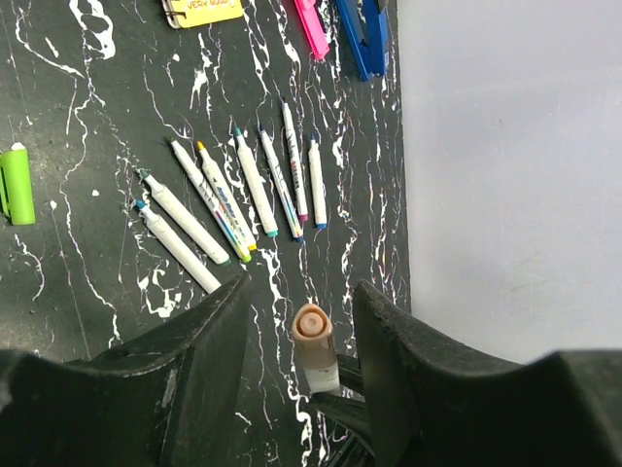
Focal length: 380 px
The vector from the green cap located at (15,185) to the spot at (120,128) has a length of 7.9 centimeters.
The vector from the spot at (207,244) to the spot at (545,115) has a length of 57.4 centimeters.
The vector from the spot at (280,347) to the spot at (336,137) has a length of 27.2 centimeters.
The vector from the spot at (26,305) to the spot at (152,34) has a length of 20.4 centimeters.
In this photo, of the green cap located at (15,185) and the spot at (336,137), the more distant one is the spot at (336,137).
